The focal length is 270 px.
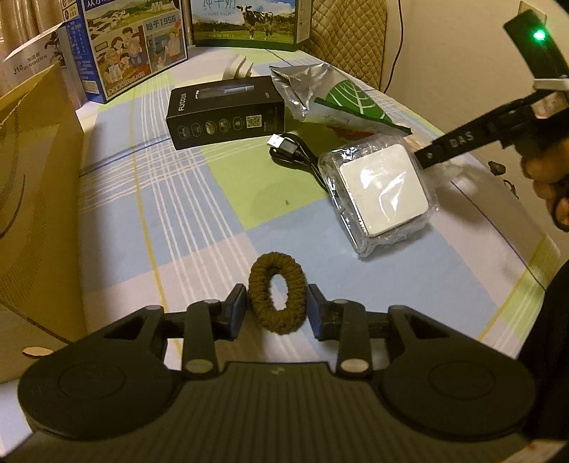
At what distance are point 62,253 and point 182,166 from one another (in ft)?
0.485

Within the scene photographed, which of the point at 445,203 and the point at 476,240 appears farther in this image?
the point at 445,203

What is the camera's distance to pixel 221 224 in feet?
0.689

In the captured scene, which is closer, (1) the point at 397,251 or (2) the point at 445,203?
(1) the point at 397,251

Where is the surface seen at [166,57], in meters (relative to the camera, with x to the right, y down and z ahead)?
(-0.230, -0.348, 0.436)

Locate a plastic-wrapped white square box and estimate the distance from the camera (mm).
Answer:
(382, 188), 176 mm

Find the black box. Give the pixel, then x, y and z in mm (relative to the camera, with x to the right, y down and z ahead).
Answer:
[223, 114], at (-56, -116, 256)

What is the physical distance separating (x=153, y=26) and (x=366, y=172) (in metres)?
0.493

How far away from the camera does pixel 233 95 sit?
26.6 cm

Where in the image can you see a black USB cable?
[292, 150]

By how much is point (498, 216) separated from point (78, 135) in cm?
53.6

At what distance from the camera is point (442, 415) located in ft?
0.120

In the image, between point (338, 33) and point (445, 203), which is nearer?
point (445, 203)

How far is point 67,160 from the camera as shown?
218 millimetres

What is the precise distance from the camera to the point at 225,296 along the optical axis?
0.172 m

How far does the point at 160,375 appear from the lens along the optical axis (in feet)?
0.173

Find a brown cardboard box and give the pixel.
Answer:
(32, 199)

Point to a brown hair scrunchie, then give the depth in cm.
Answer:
[277, 297], 16.8 cm

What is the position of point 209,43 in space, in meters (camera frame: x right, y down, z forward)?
(-0.173, -0.459, 0.541)

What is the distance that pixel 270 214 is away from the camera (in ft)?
0.712

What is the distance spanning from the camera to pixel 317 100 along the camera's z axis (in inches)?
6.74

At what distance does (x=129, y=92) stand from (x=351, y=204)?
1.489 ft
